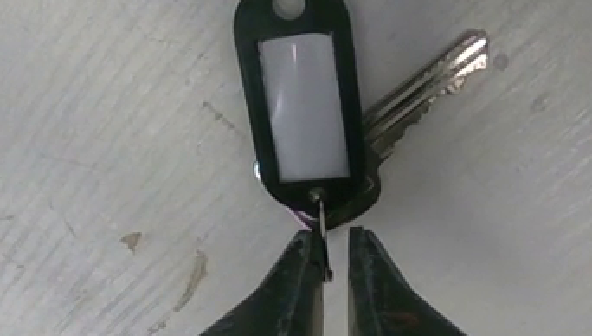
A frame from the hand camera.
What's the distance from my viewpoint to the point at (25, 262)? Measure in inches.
About 6.6in.
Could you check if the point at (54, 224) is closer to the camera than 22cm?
Yes.
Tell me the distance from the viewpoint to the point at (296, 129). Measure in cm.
About 14.1cm.
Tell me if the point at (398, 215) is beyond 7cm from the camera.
Yes.
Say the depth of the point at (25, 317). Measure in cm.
About 17.6cm.
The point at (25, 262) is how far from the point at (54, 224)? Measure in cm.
About 1.3cm.
